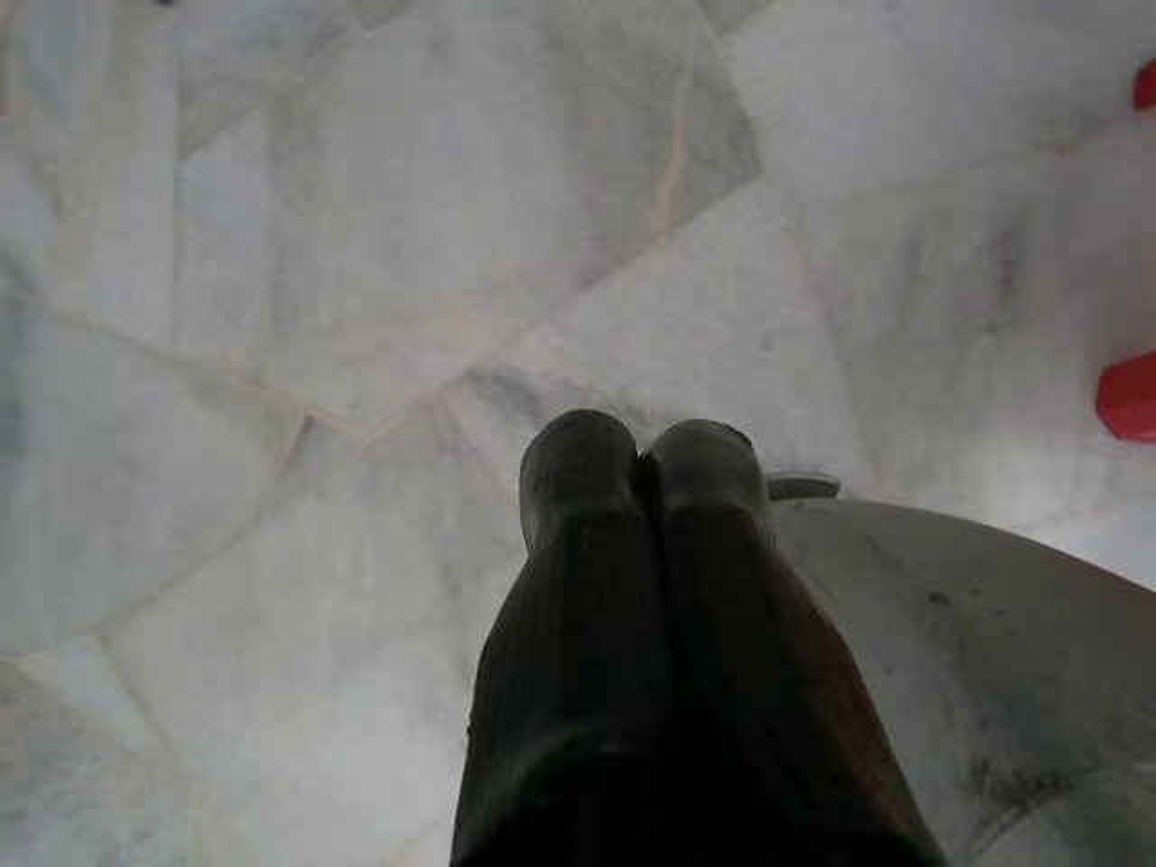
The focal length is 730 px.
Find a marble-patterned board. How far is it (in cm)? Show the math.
Location: (475, 161)
Opposite edges: (348, 49), (534, 322)
Apparent size = sqrt((534 - 348)^2 + (322 - 49)^2) = 330 px
Physical size: about 32.2 cm
Distance from the camera = focal length * physical size / apparent size = 730 * 32.2 / 330 = 71.2 cm
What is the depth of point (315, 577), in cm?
66.8
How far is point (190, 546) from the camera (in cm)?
67.7
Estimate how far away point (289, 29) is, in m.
0.699
